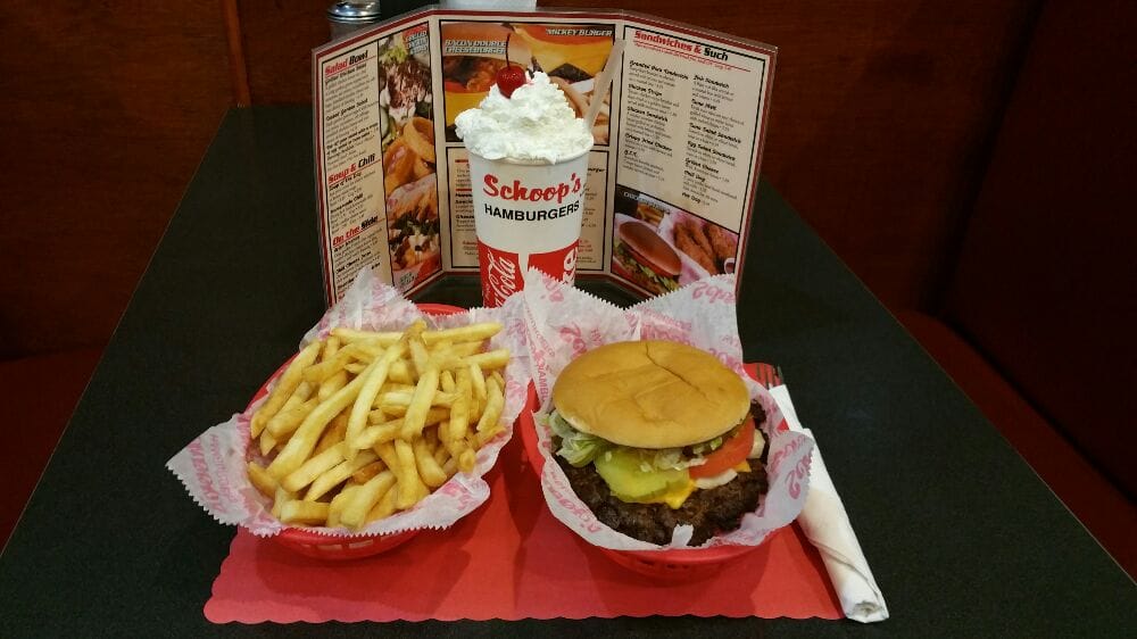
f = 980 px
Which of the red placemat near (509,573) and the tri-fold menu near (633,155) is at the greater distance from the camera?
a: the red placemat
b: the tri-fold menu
b
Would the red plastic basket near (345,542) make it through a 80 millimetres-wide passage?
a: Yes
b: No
b
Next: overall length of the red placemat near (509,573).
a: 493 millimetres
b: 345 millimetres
b
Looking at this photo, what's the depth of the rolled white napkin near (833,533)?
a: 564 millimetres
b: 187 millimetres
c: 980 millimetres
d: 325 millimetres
a
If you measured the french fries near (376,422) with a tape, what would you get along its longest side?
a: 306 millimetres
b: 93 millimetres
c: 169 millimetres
c
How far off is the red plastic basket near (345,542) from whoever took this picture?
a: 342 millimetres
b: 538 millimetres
b
